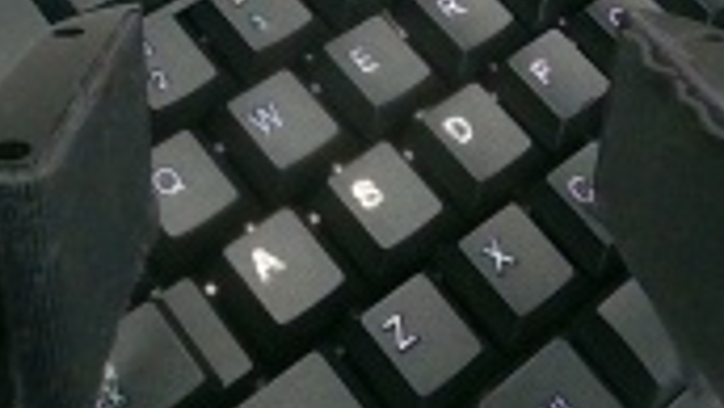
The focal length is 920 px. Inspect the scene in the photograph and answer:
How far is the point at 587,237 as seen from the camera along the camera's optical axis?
0.459 feet

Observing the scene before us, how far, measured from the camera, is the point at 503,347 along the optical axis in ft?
0.44

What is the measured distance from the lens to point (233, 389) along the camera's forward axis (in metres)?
0.12

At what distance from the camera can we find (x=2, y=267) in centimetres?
7.5

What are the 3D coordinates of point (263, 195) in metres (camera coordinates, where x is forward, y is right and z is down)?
(0.137, -0.015, -0.001)

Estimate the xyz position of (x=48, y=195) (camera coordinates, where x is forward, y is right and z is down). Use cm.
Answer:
(7.4, -2.6, -0.1)

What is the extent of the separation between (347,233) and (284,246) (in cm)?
1.0

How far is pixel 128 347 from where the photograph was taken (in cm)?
12.2

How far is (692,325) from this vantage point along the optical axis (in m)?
0.09

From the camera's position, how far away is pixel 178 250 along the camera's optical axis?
0.13m

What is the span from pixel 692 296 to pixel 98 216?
5.9 cm

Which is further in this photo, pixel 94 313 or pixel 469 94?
pixel 469 94

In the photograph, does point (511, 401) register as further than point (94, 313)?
Yes

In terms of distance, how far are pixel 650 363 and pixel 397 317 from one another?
0.121 feet

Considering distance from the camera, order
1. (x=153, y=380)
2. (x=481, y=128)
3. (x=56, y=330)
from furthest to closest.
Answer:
(x=481, y=128), (x=153, y=380), (x=56, y=330)

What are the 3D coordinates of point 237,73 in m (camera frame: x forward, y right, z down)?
(0.145, -0.020, -0.021)

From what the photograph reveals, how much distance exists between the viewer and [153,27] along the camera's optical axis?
0.14 metres

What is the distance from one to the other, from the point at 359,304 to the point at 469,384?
19 millimetres

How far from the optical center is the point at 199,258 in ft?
0.43

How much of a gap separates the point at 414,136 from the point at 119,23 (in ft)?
0.19

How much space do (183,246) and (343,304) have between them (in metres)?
0.02

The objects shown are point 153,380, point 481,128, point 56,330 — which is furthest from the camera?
point 481,128

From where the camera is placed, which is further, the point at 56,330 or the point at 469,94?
the point at 469,94
